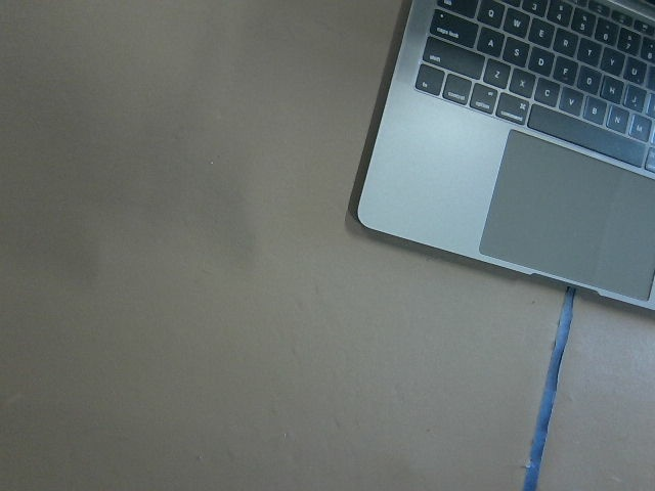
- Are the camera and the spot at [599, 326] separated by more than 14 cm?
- Yes
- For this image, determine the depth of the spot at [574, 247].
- The camera is 32.7 cm from the spot at [574, 247].
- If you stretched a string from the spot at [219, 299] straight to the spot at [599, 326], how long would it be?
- About 26.5 cm, straight-line.
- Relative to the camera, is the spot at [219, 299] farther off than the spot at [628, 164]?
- No
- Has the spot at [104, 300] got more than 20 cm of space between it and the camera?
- Yes
